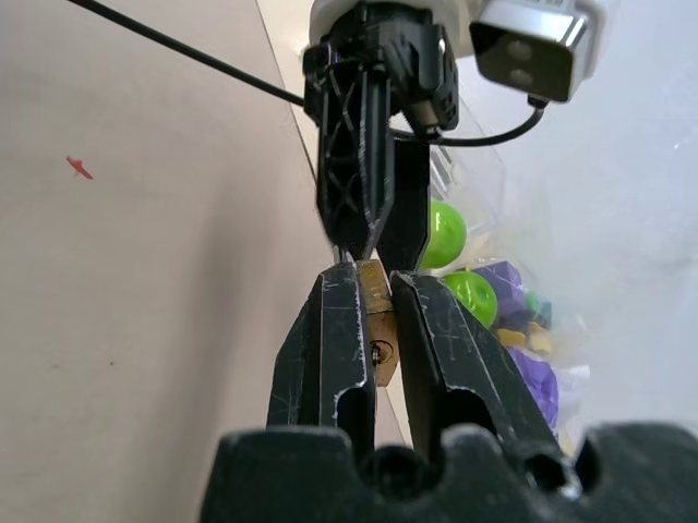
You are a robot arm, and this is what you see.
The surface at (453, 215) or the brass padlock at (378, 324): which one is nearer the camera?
The brass padlock at (378, 324)

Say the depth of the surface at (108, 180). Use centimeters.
25.8 cm

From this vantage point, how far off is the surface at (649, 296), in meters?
0.588 m

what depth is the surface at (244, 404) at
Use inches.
10.3 in

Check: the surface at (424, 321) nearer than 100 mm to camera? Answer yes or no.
Yes

